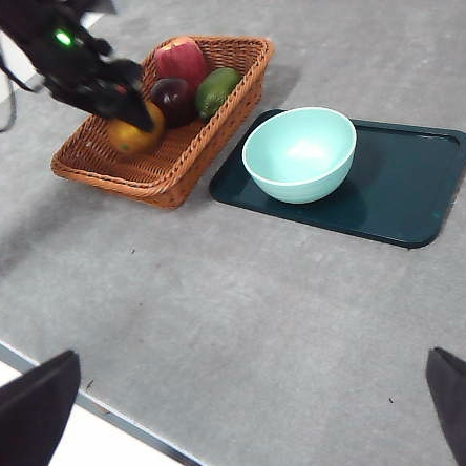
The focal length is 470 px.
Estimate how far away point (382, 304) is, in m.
0.423
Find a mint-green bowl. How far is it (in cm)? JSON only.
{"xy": [299, 154], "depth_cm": 54.4}
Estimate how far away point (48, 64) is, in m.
0.467
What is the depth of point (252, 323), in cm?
44.4
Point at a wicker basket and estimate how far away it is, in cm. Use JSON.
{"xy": [84, 149], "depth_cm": 60.6}
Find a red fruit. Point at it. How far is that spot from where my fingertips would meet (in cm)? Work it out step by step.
Where the fingertips would meet: at (256, 364), depth ≈ 12.3 cm
Red fruit: at (179, 58), depth ≈ 63.8 cm
Ahead = object depth - fingertip depth = 63.8 - 12.3 = 51.5 cm
Right of the fingertips ≈ -9.9 cm
Down from the fingertips ≈ -28.8 cm
Distance = √(ahead² + right² + down²) = √(51.5² + (-9.9)² + (-28.8)²) = 59.8 cm
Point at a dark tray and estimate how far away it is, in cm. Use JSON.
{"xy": [395, 196], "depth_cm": 48.9}
